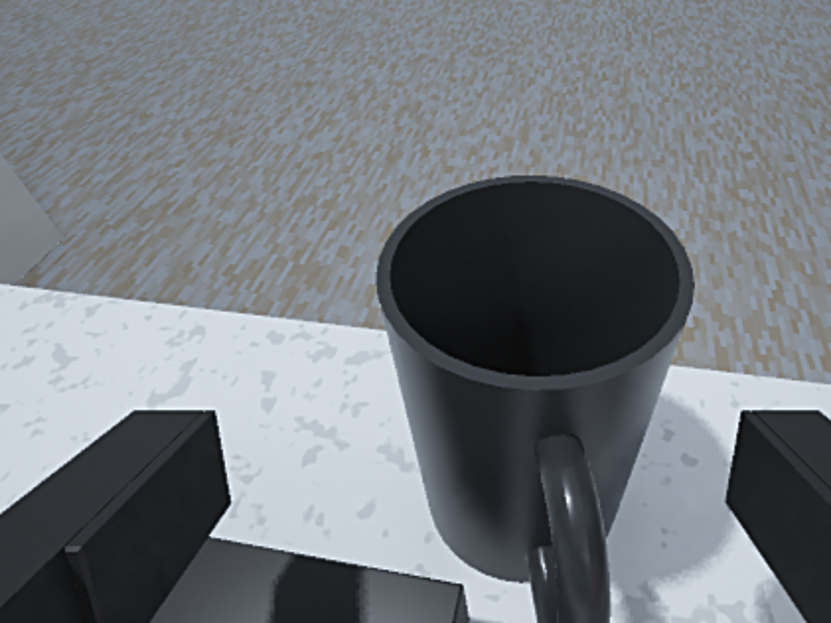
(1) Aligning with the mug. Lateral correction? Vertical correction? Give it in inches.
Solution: right: 0.7 inches, up: 0.3 inches
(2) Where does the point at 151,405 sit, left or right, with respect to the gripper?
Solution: left
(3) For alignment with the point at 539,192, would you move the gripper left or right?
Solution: right
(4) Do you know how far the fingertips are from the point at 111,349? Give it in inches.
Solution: around 8.6 inches
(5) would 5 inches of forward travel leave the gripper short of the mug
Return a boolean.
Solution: false
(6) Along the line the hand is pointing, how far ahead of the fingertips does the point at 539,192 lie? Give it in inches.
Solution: around 2.1 inches
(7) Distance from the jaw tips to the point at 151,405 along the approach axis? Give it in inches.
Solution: around 4.4 inches
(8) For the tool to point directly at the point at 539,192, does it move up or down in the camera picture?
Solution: up
